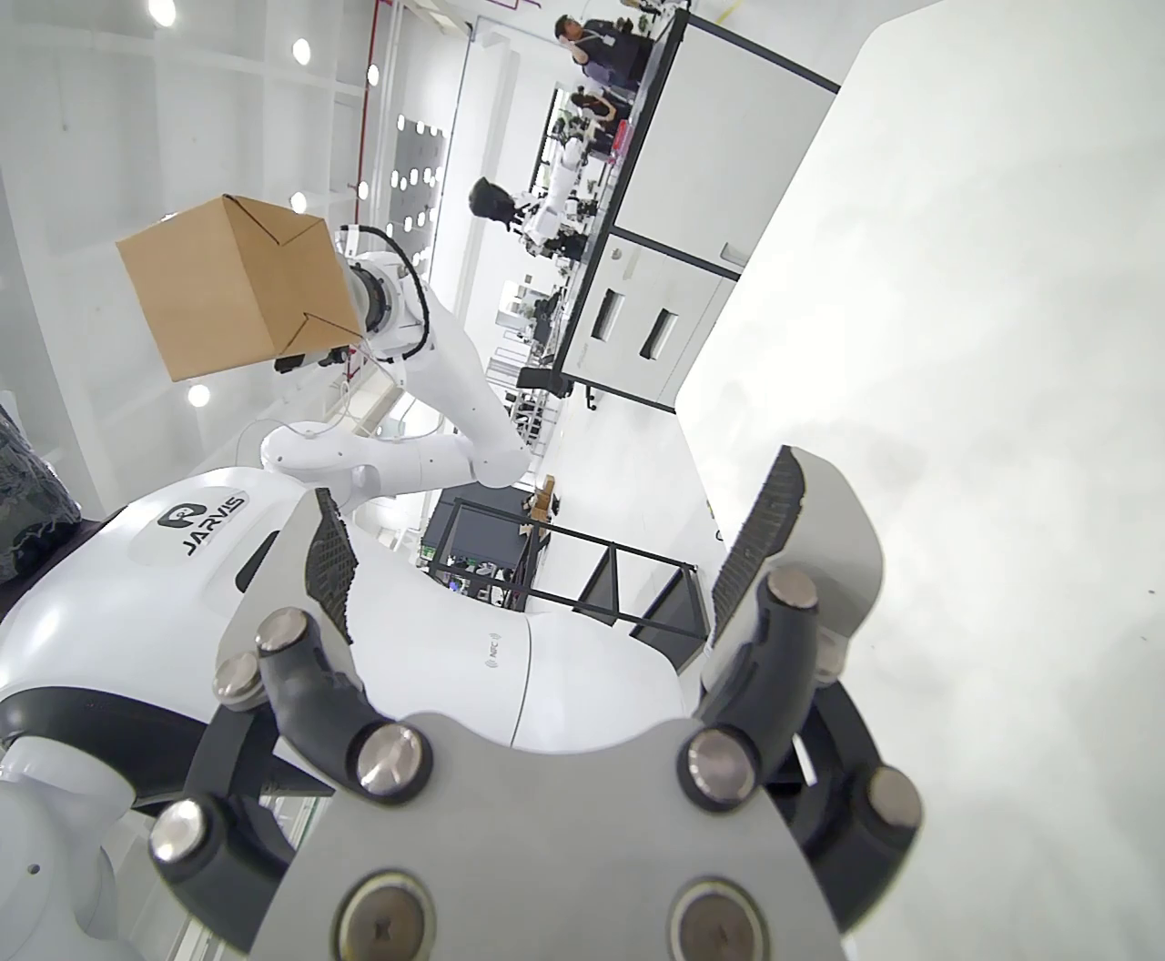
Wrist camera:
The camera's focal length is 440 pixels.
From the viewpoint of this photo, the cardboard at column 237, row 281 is 0.216 m away.
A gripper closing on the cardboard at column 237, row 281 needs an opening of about 0.112 m.
